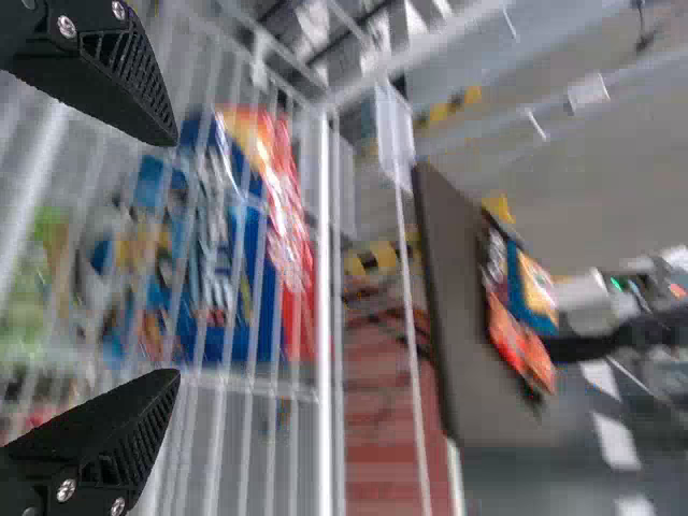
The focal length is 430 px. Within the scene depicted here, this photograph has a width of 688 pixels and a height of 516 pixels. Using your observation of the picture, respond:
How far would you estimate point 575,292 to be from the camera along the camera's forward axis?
2231 mm

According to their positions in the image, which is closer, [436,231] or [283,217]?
[283,217]

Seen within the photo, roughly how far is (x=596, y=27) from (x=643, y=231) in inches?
32.27

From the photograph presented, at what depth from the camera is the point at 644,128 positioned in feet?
4.383

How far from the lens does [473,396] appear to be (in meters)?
1.003

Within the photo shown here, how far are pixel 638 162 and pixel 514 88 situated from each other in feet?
2.068

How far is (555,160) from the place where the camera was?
1509 millimetres

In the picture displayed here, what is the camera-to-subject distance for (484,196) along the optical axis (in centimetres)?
167.0

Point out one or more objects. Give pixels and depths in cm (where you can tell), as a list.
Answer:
- wire rack (325, 270)
- cereal bag (292, 247): 42.4 cm

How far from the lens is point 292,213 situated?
1.442 ft

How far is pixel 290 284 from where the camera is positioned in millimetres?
412

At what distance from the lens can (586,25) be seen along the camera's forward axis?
163.0 cm

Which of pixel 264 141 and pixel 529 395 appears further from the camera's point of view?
pixel 529 395

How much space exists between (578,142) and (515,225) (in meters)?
0.363

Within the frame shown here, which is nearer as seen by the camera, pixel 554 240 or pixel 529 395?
pixel 529 395

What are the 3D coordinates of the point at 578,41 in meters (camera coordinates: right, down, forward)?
(0.894, -0.835, 1.631)

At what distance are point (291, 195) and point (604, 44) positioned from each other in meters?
1.658

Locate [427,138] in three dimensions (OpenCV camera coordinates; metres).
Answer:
(0.370, -0.555, 1.998)
